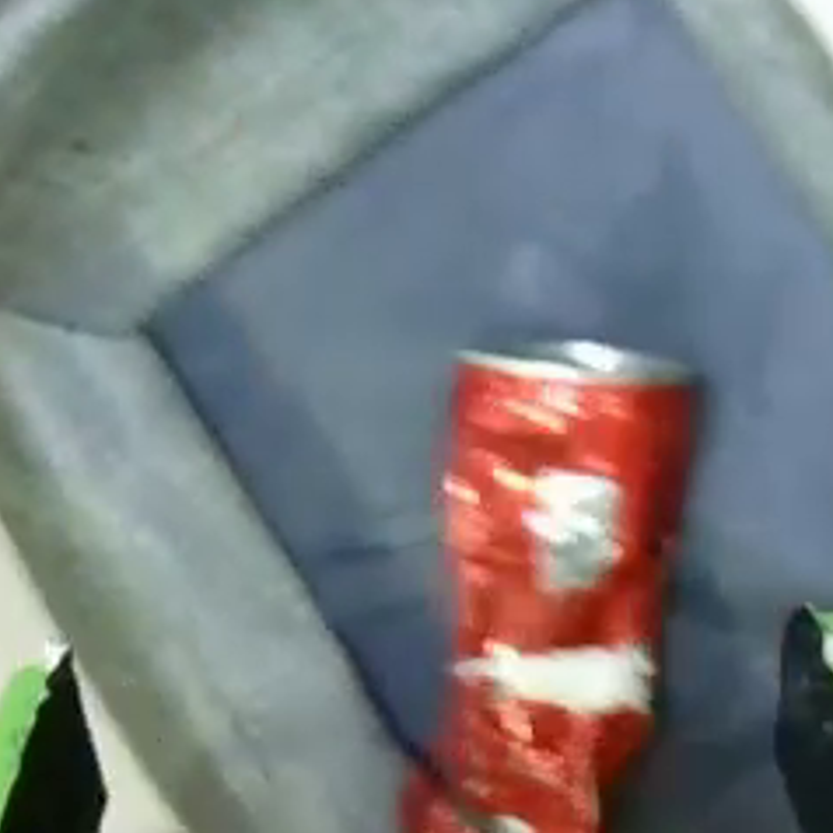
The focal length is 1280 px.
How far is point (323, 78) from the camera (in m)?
0.294
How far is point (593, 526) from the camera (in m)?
0.256
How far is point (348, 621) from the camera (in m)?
0.327
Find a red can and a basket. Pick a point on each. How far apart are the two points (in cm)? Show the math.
Red can: at (561, 596), depth ≈ 26.1 cm
Basket: at (281, 40), depth ≈ 28.8 cm
Difference in the image plane ≈ 13.7 cm
Depth difference = 28.8 − 26.1 = 2.7 cm
Total distance = √(difference in the image plane² + depth difference²) = √(13.7² + 2.7²) = 14.0 cm
